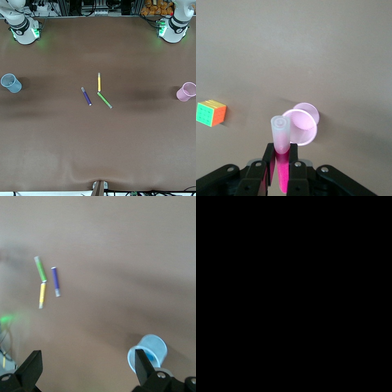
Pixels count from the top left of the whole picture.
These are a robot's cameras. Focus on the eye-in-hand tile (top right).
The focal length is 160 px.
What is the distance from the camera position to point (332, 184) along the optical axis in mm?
96

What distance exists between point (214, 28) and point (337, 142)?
50.8cm

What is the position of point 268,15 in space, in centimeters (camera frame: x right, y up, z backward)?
(-7.1, 23.1, -44.3)

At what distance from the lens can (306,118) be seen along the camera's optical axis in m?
0.451

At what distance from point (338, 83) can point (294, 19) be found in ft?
0.690

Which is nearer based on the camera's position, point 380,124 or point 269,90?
point 380,124

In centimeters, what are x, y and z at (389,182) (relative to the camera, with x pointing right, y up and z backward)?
(26.3, -23.2, -43.2)

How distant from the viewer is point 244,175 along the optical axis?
0.113 meters

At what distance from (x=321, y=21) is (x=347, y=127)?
0.293 m

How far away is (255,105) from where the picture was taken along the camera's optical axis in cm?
49.6

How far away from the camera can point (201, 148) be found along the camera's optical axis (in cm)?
57.6

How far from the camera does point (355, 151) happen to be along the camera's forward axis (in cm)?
44.2

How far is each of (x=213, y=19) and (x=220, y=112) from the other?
0.954 feet

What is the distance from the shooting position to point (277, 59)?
17.98 inches

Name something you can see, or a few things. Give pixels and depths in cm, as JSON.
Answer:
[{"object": "pale pink cup", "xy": [301, 127], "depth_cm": 46.1}, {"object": "pink marker", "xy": [281, 132], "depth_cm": 13.2}, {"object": "coloured puzzle cube", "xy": [211, 113], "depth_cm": 47.1}]

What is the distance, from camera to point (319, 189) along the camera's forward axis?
0.107 meters

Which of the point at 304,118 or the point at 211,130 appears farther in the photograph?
the point at 211,130
